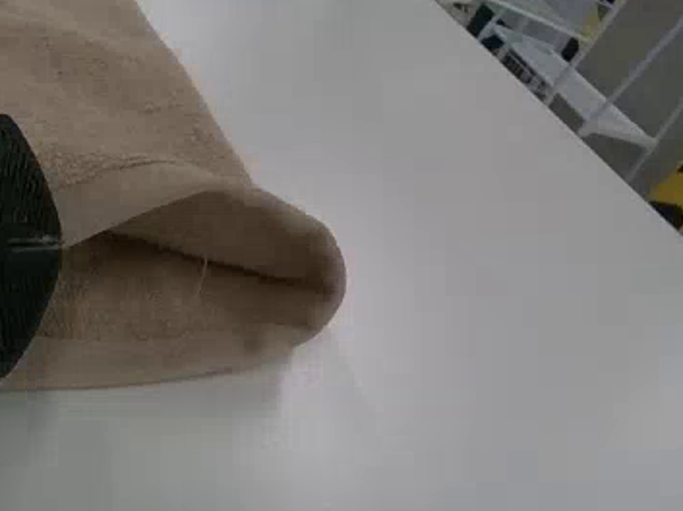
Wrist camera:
<question>Say which is more distant from the camera: pixel (x=171, y=146) or pixel (x=426, y=219).</question>
<answer>pixel (x=426, y=219)</answer>
<question>Quick one: depth of pixel (x=585, y=506)?</question>
<answer>28.1 cm</answer>
<question>From the camera, how far is pixel (x=31, y=484)?</question>
<answer>18.5 cm</answer>
<question>Of the two, pixel (x=382, y=271) and pixel (x=606, y=150), which is closest to the camera?</question>
<answer>pixel (x=382, y=271)</answer>
<question>Could you check if pixel (x=575, y=99) is closer to the camera than 100 cm? Yes or no?</question>
<answer>no</answer>
<question>If I drew a straight line from pixel (x=31, y=484) to pixel (x=585, y=506), how long would it be?</question>
<answer>19.4 cm</answer>
<question>What's the straight distance from pixel (x=382, y=271) over to pixel (x=171, y=146)?</question>
<answer>10.6 cm</answer>
